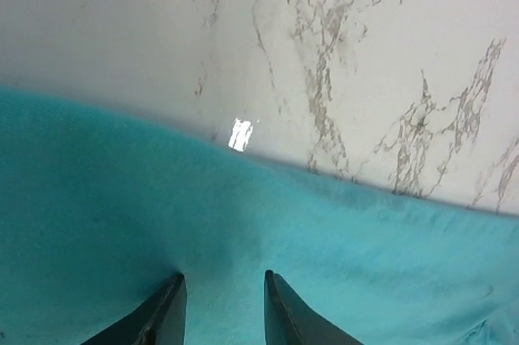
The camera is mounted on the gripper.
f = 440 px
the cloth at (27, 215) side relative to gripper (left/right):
Left
